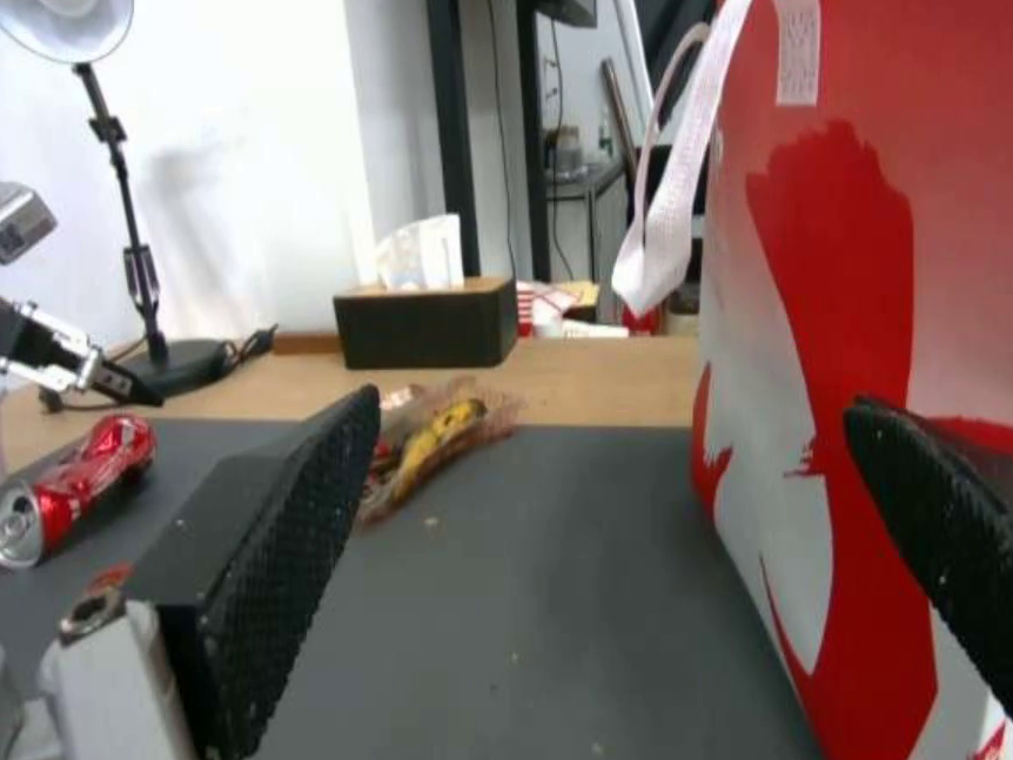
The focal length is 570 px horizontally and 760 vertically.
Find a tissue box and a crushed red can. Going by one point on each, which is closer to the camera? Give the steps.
Tissue box: at (449, 328), depth ≈ 73.8 cm
Crushed red can: at (38, 512), depth ≈ 43.5 cm
Compare the depths: 43.5 < 73.8
Closer: crushed red can
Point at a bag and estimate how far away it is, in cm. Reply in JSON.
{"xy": [914, 246], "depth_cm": 16.0}
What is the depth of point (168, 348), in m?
0.845
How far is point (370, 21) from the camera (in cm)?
82.9
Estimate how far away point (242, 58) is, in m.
0.823
